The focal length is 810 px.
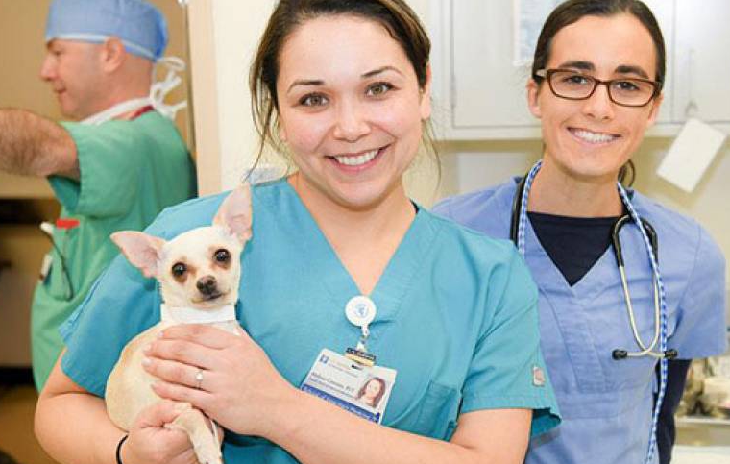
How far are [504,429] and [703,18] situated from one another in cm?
173

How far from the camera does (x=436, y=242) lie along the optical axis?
1.13 metres

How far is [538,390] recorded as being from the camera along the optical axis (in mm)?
1056

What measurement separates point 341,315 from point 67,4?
168 cm

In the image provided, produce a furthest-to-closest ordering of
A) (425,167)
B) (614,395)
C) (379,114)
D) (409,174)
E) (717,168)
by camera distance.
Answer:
(717,168) > (425,167) > (409,174) > (614,395) > (379,114)

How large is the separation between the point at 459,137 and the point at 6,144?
1302mm

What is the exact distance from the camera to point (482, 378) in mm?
1033

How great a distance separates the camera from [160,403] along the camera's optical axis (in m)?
0.91

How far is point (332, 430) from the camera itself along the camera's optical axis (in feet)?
2.97

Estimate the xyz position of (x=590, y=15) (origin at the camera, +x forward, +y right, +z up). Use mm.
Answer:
(1441, 400, 384)

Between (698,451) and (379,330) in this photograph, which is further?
(698,451)

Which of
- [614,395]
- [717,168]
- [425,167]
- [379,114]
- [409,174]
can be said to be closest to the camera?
[379,114]

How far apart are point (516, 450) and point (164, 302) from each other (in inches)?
18.4

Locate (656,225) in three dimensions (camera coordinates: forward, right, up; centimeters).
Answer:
(154, 55, 1)

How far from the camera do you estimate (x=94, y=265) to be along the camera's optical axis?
2010mm

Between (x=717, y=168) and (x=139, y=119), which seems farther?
(x=717, y=168)

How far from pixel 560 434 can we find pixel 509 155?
1.60 m

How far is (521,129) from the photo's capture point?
7.99ft

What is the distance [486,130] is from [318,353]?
5.11 feet

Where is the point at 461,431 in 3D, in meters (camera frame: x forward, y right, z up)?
(1.01, 0.12, -0.25)

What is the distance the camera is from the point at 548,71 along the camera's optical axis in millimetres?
1467

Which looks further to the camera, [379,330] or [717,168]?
[717,168]

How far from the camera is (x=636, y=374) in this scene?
1429 mm
